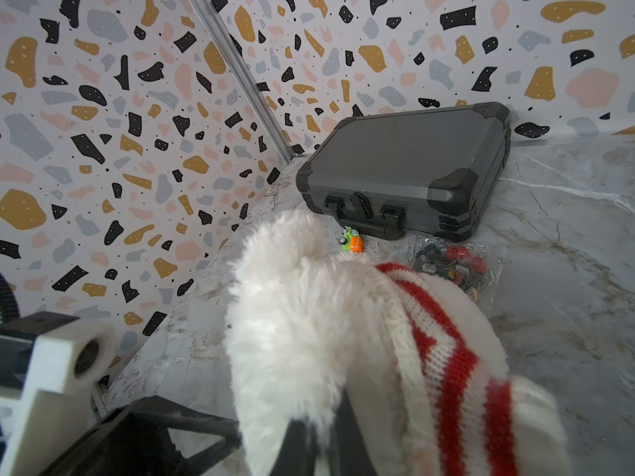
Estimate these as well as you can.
Which is closer to where the photo was taken from, the spot at pixel (23, 127) or the spot at pixel (559, 33)?
=> The spot at pixel (559, 33)
Which is farther from the spot the photo was taken from, the spot at pixel (240, 325) or the spot at pixel (617, 284)?
=> The spot at pixel (617, 284)
Distance of the spot at pixel (489, 309) from the lens?
=> Approximately 32.2 cm
Give me the range from the camera to the spot at pixel (101, 269).
=> Approximately 57.6 cm
What is the distance between the camera and the spot at pixel (560, 338)?
=> Approximately 27.6 cm
I'd like to know the distance between the spot at pixel (489, 309) and the spot at pixel (559, 33).
=> Approximately 38.6 cm
